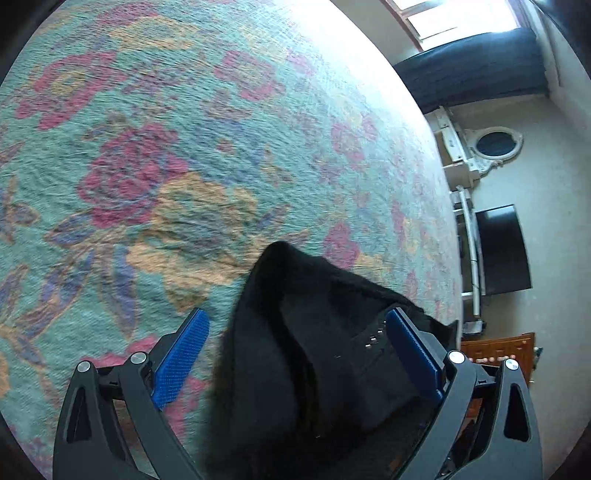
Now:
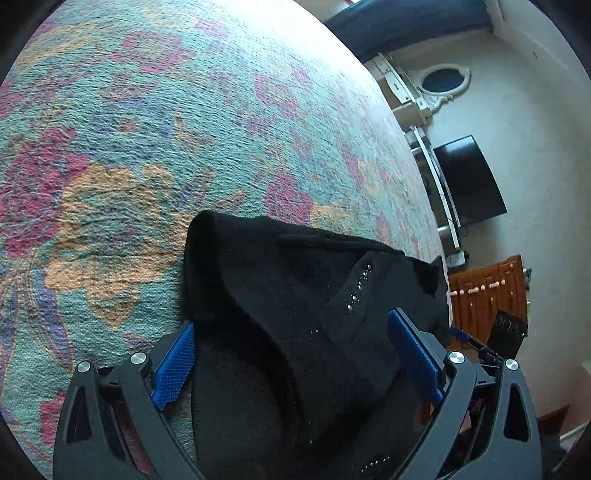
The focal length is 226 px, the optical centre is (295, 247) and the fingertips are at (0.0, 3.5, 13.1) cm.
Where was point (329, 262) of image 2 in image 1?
[361, 305]
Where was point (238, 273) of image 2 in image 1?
[292, 298]
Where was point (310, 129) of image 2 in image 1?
[369, 183]
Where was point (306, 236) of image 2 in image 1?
[349, 280]
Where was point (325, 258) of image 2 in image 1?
[359, 301]
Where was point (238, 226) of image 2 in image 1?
[303, 260]
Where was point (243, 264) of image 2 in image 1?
[302, 293]
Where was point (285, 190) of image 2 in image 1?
[340, 236]
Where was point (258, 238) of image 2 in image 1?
[315, 274]
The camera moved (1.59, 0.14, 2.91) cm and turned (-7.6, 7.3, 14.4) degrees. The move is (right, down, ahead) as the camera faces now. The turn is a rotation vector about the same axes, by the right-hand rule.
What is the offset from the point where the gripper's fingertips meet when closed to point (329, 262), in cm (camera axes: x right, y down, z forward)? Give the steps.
Match in image 1: (361, 305)
Lens distortion: small
Without the rotation = (361, 305) rotated by (7.6, -7.3, -14.4) degrees = (338, 259)
Parallax in x = 338 - 329 = 9 px, too small to triangulate
Depth ≈ 18.5 cm
Right of the camera = (x - centre x) × depth / focal length = (329 - 295) × 18.5 / 226 = 2.8 cm
Down from the camera = (y - centre y) × depth / focal length = (262 - 247) × 18.5 / 226 = 1.2 cm
Offset = (right, down, depth) - fingertips = (2.8, 1.2, 18.5) - (0.0, 3.5, 13.1) = (2.8, -2.3, 5.4) cm
Would the fingertips close on that exact spot? no
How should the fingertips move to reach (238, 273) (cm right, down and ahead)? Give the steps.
Match in image 1: (292, 298)
Lens distortion: small
Without the rotation = (292, 298) rotated by (7.6, -7.3, -14.4) degrees = (273, 270)
Parallax in x = 273 - 238 = 35 px
Pixels from centre = 273 - 295 = -22 px
Depth = (focal length × move right - pixels from centre × move ahead) / parallax = (226 × 1.59 - (-22) × 2.91) / 35 = (359.34 - (-64.02)) / 35 = 423.36 / 35 = 12.1 cm
Right of the camera = (x - centre x) × depth / focal length = (238 - 295) × 12.1 / 226 = -3.1 cm
Down from the camera = (y - centre y) × depth / focal length = (273 - 247) × 12.1 / 226 = 1.4 cm
Offset = (right, down, depth) - fingertips = (-3.1, 1.4, 12.1) - (0.0, 3.5, 13.1) = (-3.1, -2.1, -1.0) cm
Would the fingertips close on that exact spot? no
